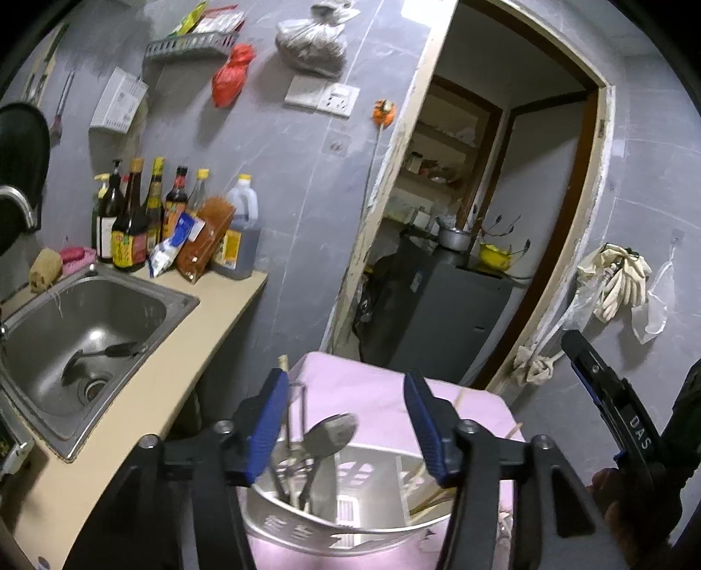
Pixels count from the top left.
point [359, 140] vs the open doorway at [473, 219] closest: Point [359, 140].
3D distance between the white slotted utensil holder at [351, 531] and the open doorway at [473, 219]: 2052 millimeters.
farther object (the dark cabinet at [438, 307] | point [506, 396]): The dark cabinet at [438, 307].
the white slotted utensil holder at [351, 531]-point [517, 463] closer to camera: Point [517, 463].
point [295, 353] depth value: 852 millimeters.
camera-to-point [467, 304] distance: 1196 millimeters.
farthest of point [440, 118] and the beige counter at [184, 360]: Point [440, 118].
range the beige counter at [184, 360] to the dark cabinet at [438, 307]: 1066 millimeters.
